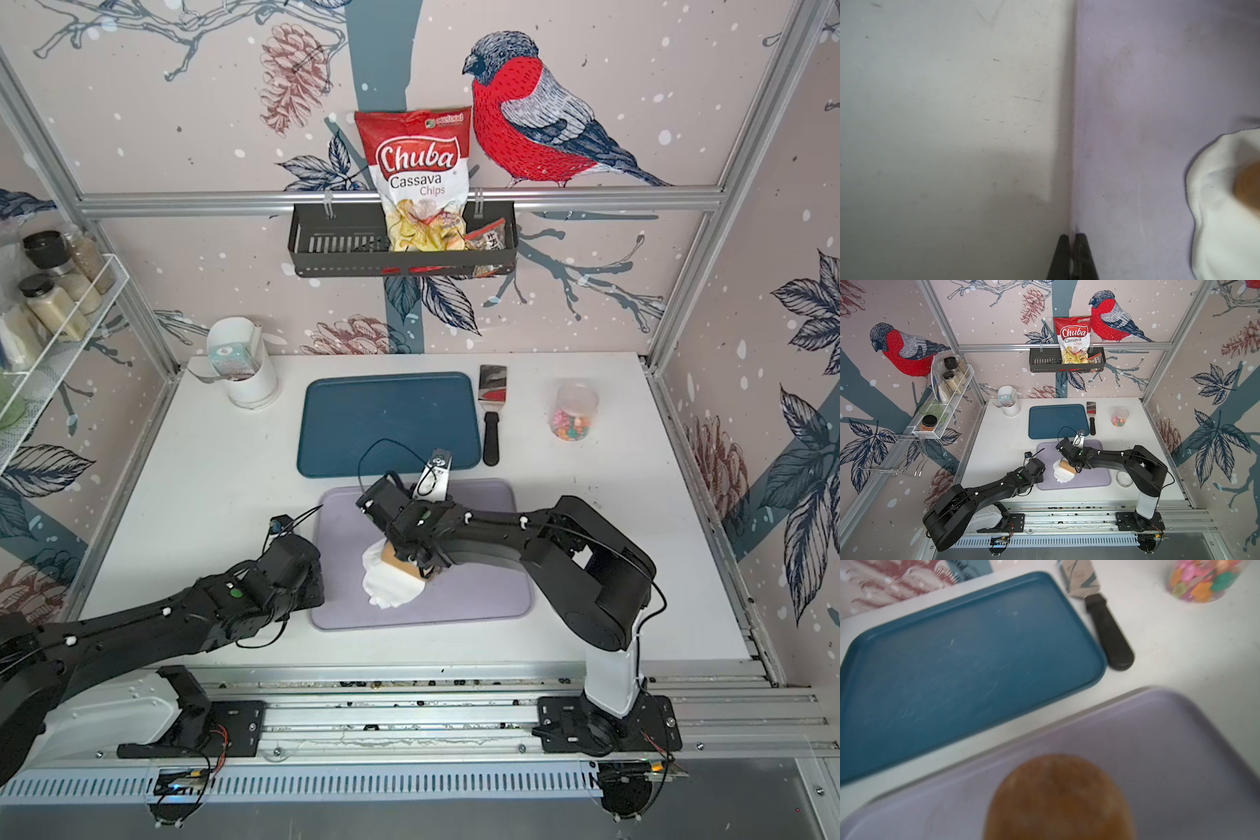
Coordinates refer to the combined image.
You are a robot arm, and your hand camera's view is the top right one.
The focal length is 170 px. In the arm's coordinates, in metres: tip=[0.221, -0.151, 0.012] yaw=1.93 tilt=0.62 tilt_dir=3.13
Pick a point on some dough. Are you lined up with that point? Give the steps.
Dough: pixel (1236, 246)
Where the gripper would land, going straight down: (1069, 240)
Gap right in the image: about 0.114 m
Gap up in the image: about -0.011 m
Image right, in the arm's axes = (cos(yaw), sin(yaw)) = (cos(1.93), sin(1.93)) = (-0.352, 0.936)
Image up, in the arm's axes = (-sin(yaw), cos(yaw)) = (-0.936, -0.352)
Move = gap right * image right + gap up * image up = 0.114 * (-0.352, 0.936) + (-0.011) * (-0.936, -0.352) = (-0.030, 0.111) m
Goal = tip + move = (0.221, -0.151) + (-0.030, 0.111) = (0.191, -0.040) m
Length of the move = sqrt((-0.030)^2 + 0.111^2) = 0.115 m
Lined up (within 0.02 m)? 0.115 >= 0.02, so no
